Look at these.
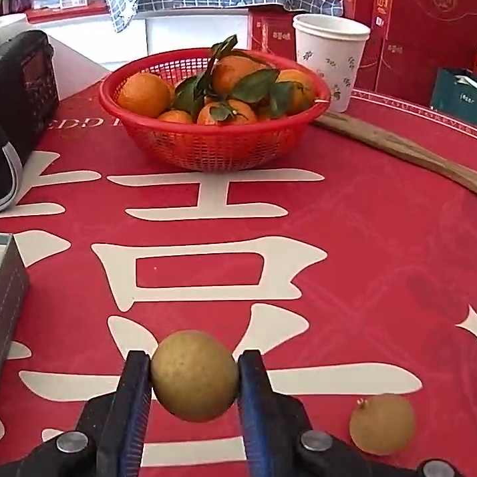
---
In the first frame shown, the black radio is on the left.
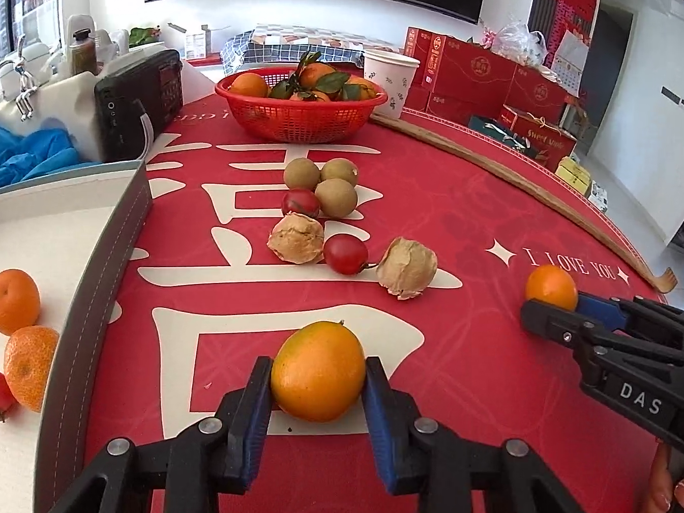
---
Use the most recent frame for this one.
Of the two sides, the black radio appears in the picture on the left.
